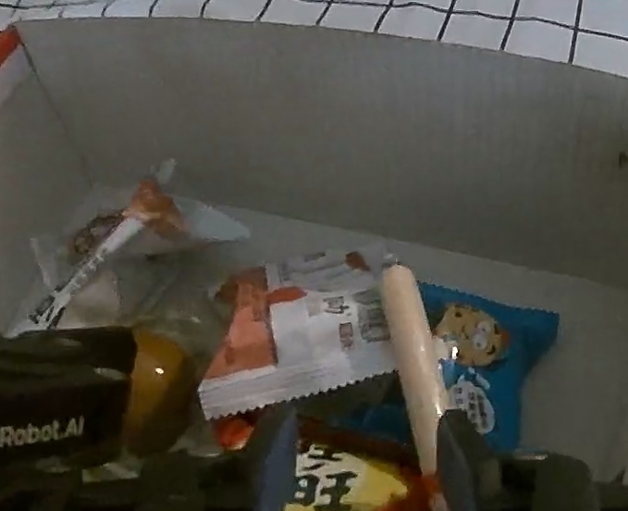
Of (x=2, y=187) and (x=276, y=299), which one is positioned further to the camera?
(x=2, y=187)

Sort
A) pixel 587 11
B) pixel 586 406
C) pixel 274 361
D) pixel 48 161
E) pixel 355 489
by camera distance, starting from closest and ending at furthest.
pixel 355 489
pixel 274 361
pixel 586 406
pixel 48 161
pixel 587 11

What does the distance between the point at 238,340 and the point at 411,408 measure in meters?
0.06

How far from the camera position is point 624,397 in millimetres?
220

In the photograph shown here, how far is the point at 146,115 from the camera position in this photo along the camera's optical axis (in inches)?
11.20

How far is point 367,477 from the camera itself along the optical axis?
18.1 cm

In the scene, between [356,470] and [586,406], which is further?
[586,406]

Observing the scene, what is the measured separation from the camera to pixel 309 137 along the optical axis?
0.853 feet

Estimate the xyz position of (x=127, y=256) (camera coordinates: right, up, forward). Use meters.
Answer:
(-0.073, 0.000, 0.263)

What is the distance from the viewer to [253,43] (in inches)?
9.24

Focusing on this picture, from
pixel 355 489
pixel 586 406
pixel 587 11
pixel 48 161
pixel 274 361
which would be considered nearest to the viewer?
pixel 355 489

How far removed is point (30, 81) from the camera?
28.3cm

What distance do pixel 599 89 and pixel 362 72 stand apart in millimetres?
79

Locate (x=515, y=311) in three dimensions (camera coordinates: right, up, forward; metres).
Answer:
(0.073, -0.020, 0.242)

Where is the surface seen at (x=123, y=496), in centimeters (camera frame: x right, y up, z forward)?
(-2.6, -3.2, 8.5)

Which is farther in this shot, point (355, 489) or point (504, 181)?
point (504, 181)

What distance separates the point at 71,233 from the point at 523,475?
0.28m

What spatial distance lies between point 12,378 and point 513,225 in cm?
19.1

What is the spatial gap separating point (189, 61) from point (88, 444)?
0.16 m

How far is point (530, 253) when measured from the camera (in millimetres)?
262

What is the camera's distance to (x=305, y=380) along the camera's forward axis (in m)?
0.21

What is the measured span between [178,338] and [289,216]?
0.08 meters

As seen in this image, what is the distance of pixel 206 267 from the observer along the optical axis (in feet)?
0.97
